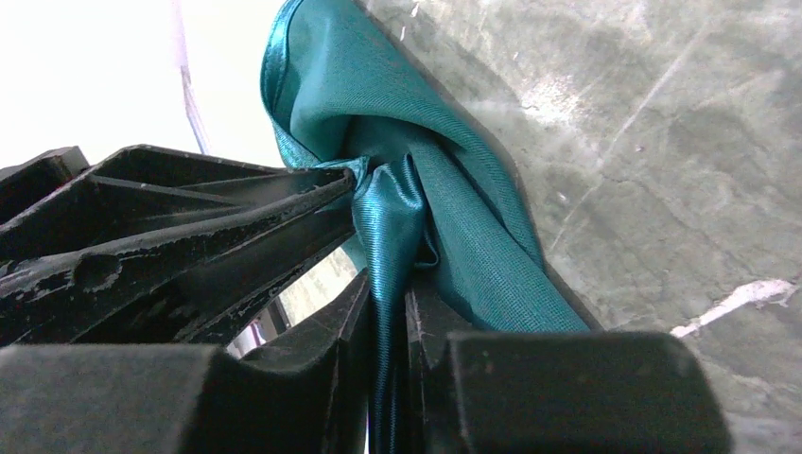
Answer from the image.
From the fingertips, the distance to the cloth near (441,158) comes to 5.1 cm.
